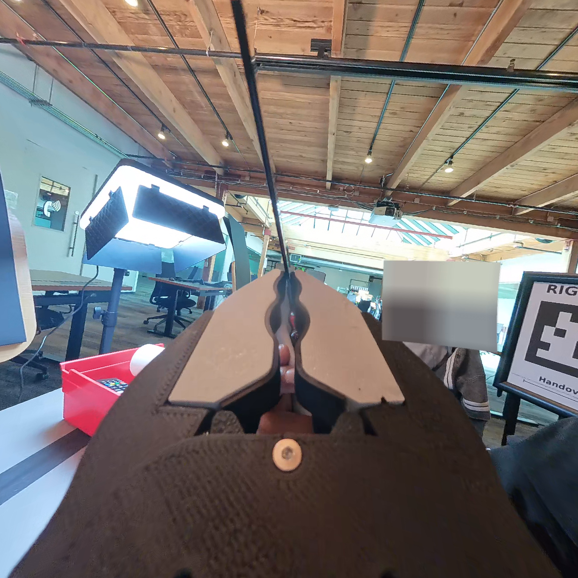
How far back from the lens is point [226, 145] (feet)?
Somewhere near 14.8 feet.
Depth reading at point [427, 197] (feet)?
Roughly 15.8 feet from the viewpoint.
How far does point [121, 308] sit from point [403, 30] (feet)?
approx 17.6 feet
